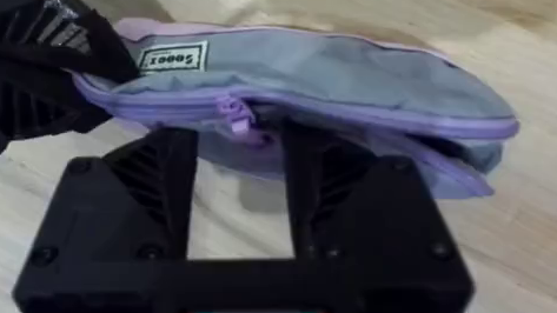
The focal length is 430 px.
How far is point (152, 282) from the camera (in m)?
0.10
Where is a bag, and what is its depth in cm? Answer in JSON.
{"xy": [326, 86], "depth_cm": 20.0}
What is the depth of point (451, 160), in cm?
20.2
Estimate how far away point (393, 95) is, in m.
0.20
